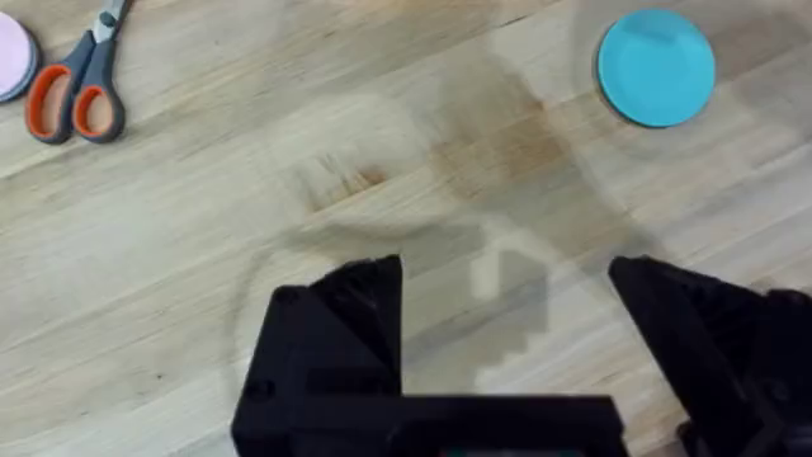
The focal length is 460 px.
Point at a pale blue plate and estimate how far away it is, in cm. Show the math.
Location: (655, 52)
Opposite edges: (598, 68), (714, 68)
Apparent span = 714 - 598 = 116 px
Physical span: about 11.5 cm
Distance = focal length * physical span / apparent span = 460 * 11.5 / 116 = 45.6 cm
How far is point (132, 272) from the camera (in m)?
0.403
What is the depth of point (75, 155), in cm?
40.7
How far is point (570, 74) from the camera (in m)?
0.442
